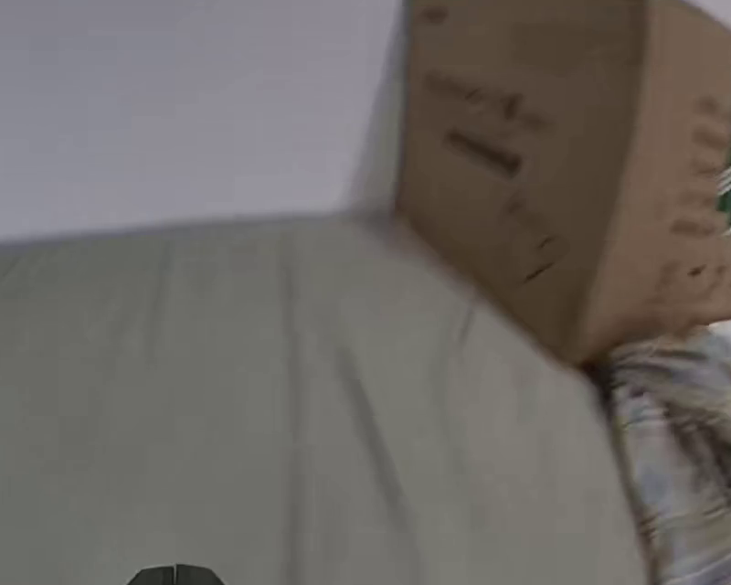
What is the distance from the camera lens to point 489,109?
2.722 feet

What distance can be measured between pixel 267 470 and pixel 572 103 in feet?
1.948

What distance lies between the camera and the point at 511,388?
0.638m

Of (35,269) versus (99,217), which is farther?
(99,217)

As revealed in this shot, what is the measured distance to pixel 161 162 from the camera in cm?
94.4

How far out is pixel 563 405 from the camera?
626 mm

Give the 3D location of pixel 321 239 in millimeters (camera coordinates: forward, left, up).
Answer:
(980, 81, 100)

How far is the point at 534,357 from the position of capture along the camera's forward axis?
2.345 ft

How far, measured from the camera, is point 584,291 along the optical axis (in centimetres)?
67.7

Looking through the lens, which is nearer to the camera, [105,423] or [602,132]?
[105,423]

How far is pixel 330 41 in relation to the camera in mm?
970

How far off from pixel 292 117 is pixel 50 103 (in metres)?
0.471

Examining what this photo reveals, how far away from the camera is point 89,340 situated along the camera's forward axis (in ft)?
1.958

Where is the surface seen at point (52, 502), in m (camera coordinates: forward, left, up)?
(0.368, 0.266, -0.186)

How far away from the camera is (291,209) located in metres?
1.102

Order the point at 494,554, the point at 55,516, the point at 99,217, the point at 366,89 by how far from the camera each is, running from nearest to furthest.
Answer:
the point at 55,516 < the point at 494,554 < the point at 99,217 < the point at 366,89

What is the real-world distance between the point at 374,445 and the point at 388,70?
2.654 feet

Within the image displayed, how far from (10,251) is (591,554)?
1018 millimetres

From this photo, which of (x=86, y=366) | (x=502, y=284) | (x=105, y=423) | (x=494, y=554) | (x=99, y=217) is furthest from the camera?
(x=99, y=217)

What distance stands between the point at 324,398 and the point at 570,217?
1.354 ft

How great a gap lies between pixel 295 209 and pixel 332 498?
0.762 metres

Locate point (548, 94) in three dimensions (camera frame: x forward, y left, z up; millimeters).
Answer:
(699, -274, 274)

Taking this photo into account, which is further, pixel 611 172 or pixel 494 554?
pixel 611 172
